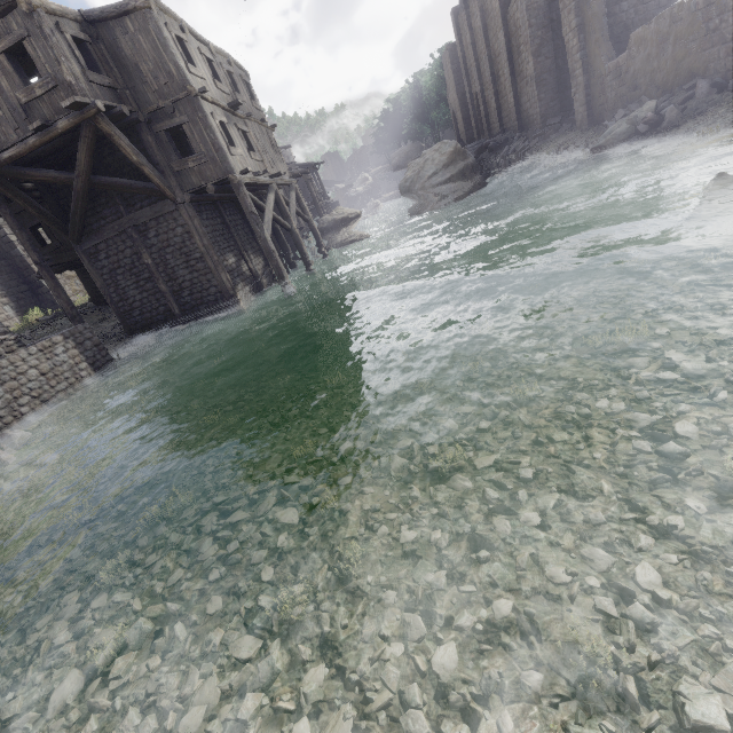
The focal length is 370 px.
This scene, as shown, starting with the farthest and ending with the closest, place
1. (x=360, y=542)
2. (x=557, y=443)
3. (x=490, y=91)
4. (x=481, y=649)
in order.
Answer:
(x=490, y=91) → (x=557, y=443) → (x=360, y=542) → (x=481, y=649)

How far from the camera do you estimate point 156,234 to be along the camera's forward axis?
14.4 meters

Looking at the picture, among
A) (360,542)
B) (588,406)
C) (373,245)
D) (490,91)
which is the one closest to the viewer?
(360,542)

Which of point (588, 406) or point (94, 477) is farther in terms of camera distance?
point (94, 477)

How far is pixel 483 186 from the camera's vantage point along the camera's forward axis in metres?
23.5

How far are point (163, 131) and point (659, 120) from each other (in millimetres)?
18395

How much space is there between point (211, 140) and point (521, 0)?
22756 millimetres

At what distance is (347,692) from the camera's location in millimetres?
2406

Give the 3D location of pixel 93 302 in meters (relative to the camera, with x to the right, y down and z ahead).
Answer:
(-15.87, -3.69, 21.30)

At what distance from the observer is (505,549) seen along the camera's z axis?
290 cm

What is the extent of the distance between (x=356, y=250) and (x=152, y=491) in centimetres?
1719

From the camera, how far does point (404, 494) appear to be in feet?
12.3

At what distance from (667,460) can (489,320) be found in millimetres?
3955

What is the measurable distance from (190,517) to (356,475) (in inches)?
83.3

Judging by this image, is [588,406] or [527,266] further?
[527,266]

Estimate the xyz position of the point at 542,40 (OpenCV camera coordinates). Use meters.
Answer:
(10.96, -20.31, 22.84)

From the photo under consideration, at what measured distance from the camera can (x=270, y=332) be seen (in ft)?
35.7

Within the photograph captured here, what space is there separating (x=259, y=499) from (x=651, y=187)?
12369 millimetres

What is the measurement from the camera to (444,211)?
21.2 m

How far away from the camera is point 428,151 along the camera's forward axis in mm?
29750

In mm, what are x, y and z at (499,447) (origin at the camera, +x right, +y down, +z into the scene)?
(1414, 856, 3885)

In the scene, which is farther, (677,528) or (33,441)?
(33,441)

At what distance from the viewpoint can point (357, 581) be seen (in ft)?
10.1
